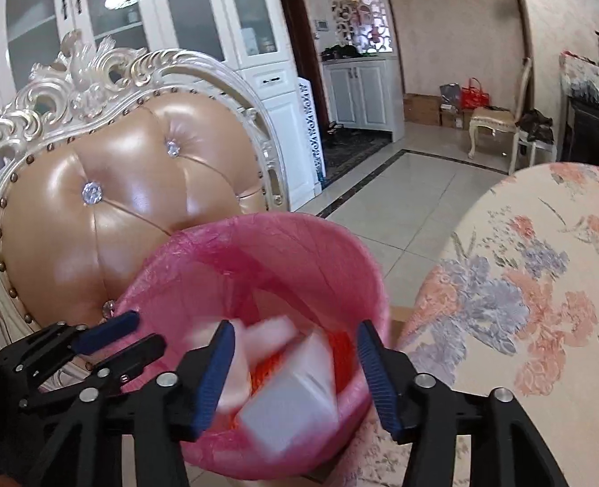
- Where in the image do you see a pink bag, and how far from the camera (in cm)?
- 274,241, 29.4 cm
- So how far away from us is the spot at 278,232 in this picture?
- Relative to the camera, the spot at 278,232 sits at a depth of 28.7 cm.
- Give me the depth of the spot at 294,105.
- Looking through the camera, the spot at 294,105 is about 163.1 cm away.
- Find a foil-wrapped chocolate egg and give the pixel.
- I can't answer that: there isn't a foil-wrapped chocolate egg in the photo.
